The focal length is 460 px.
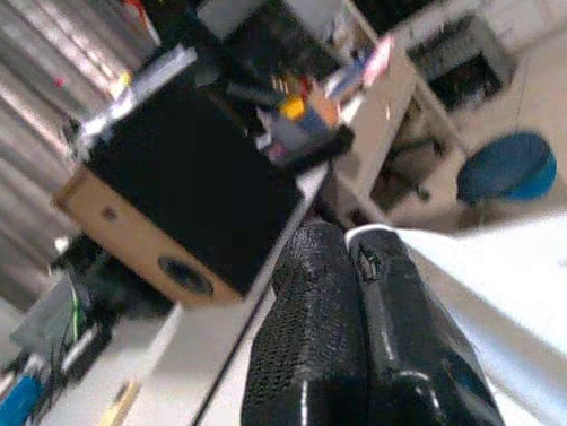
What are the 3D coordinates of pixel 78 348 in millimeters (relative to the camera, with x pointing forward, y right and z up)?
(1214, -540, -358)

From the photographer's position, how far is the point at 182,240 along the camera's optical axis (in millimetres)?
780

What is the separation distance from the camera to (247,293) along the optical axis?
82.3cm

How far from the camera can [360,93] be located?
1.147 meters

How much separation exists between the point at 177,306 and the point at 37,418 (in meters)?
0.558

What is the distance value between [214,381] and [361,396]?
27.37 inches

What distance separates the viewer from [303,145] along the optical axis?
3.346ft

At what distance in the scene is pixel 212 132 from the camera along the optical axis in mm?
861

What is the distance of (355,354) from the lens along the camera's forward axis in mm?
60

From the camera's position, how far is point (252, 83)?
1078 millimetres

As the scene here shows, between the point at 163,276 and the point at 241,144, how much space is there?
0.308 metres

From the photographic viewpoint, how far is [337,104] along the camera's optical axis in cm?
117.7

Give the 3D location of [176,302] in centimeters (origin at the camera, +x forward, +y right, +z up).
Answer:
(99.6, -23.2, -19.5)

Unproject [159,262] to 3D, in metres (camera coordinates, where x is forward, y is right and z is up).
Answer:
(0.875, -0.236, -0.096)

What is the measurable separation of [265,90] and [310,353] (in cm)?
106.7

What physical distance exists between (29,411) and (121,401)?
580 millimetres

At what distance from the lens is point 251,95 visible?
3.513ft
